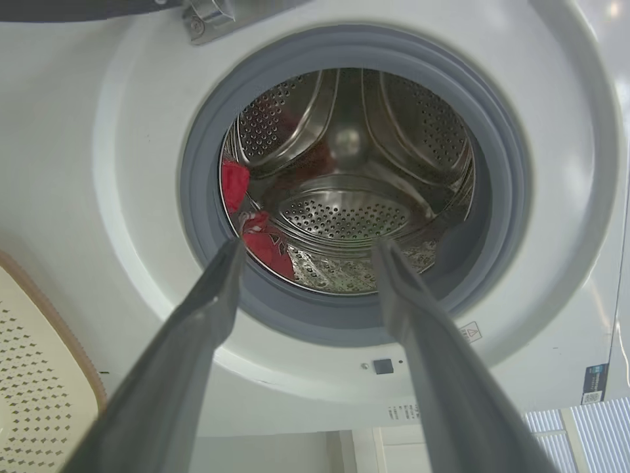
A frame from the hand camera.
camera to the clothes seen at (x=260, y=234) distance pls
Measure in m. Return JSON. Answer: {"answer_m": 0.591}
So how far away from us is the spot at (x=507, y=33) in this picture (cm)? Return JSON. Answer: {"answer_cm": 24.8}
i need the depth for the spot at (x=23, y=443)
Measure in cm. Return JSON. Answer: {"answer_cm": 39.0}
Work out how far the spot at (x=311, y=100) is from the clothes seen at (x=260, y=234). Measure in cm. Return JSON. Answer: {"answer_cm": 29.2}
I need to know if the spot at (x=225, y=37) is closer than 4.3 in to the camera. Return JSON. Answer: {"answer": false}
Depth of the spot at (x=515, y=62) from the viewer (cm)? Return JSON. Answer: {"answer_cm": 25.6}
